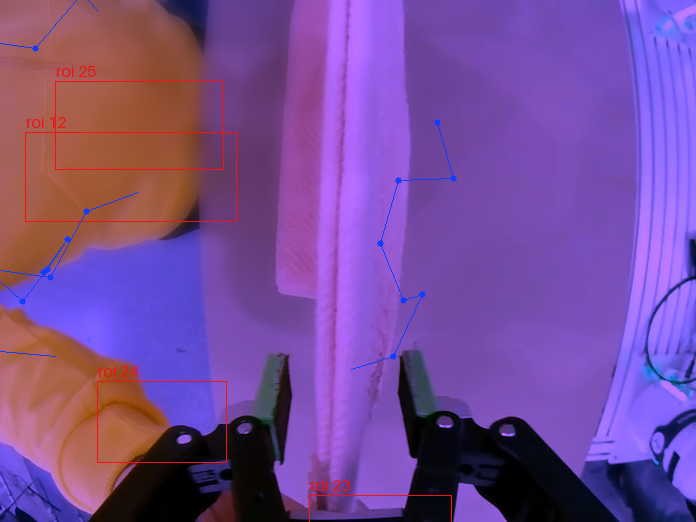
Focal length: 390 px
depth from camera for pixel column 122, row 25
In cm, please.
33.4 centimeters.

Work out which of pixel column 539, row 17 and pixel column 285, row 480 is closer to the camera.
Pixel column 539, row 17.

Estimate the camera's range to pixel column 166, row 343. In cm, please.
162.3 centimeters.

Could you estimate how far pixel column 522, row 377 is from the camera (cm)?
48.7 centimeters.

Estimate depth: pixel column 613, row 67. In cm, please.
38.8 centimeters.

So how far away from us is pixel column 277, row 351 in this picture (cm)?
54.3 centimeters.

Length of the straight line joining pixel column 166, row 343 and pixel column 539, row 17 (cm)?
175.3 centimeters.

